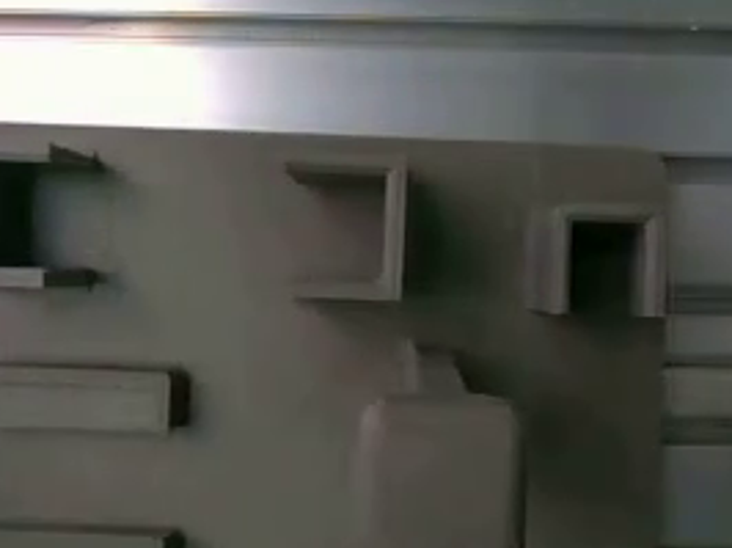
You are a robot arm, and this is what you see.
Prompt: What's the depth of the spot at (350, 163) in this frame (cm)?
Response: Close to 29.0 centimeters.

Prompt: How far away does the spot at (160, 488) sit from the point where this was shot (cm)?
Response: Around 32.8 centimeters.

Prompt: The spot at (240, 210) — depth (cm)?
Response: It's roughly 32.6 centimeters from the lens.

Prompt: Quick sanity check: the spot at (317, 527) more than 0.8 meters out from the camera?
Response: no

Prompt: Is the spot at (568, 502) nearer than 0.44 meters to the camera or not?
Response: yes

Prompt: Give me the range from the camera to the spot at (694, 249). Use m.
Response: 0.327 meters from the camera.

